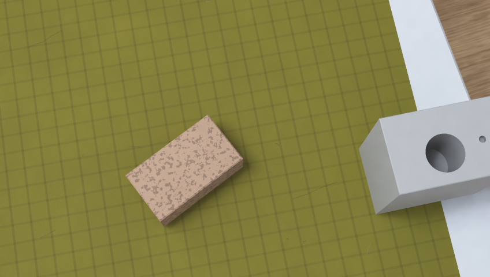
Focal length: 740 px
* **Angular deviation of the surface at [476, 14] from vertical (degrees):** 90
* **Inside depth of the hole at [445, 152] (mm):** 36
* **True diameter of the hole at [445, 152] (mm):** 23
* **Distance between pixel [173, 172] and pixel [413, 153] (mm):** 148
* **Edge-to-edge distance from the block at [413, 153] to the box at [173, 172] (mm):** 79
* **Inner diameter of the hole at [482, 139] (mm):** 4
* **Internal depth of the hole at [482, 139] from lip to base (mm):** 4
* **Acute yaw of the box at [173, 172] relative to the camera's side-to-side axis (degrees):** 38
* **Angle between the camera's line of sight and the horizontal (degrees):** 76
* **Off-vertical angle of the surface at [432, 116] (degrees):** 90
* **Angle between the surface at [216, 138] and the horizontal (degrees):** 0
